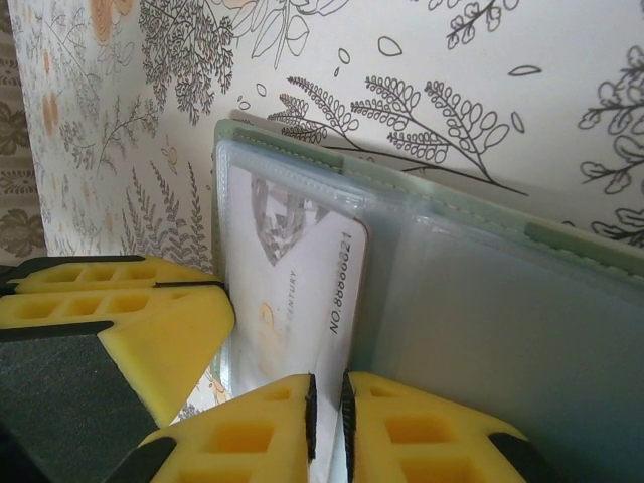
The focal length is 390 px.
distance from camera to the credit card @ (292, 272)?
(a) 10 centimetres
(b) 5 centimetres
(a) 10 centimetres
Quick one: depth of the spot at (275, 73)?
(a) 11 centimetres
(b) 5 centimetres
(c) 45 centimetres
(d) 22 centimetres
(a) 11 centimetres
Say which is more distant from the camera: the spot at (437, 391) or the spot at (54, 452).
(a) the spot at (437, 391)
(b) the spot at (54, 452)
(b) the spot at (54, 452)
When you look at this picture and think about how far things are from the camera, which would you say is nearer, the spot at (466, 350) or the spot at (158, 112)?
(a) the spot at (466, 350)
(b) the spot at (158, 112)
(a) the spot at (466, 350)
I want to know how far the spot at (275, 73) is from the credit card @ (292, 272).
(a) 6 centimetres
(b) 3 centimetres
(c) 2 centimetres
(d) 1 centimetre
(a) 6 centimetres
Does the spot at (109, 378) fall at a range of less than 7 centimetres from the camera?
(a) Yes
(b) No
(b) No
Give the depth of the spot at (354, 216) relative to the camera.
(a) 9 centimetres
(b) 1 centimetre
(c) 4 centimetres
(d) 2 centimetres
(a) 9 centimetres
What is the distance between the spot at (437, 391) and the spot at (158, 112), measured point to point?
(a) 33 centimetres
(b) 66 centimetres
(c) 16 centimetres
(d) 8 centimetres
(c) 16 centimetres
